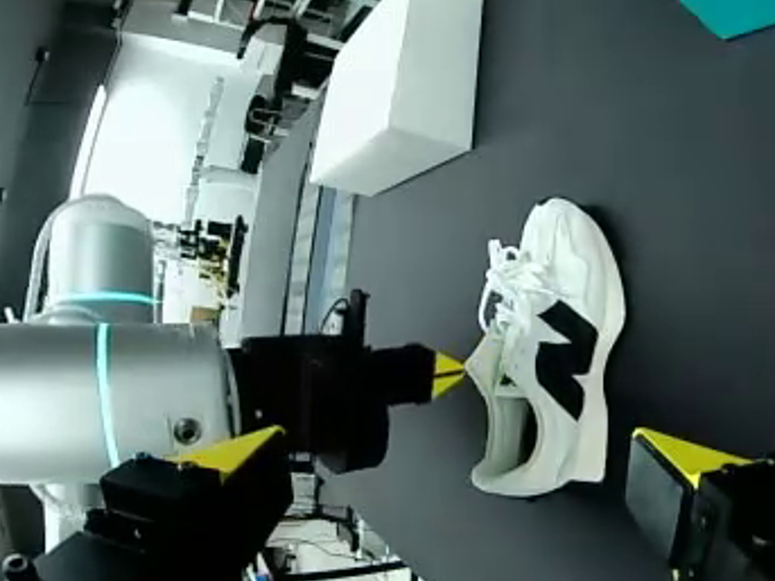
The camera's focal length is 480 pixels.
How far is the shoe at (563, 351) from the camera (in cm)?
44.5
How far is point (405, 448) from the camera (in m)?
0.739
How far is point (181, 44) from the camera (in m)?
3.853
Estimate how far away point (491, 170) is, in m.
0.648
